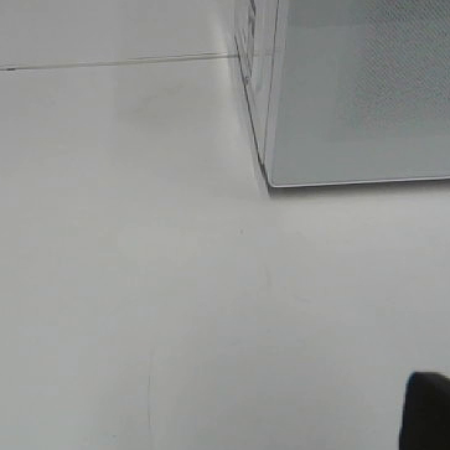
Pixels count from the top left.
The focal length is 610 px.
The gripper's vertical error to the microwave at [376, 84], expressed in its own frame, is 3 cm up.
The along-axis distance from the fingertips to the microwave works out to 38 cm.
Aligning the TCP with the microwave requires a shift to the right.
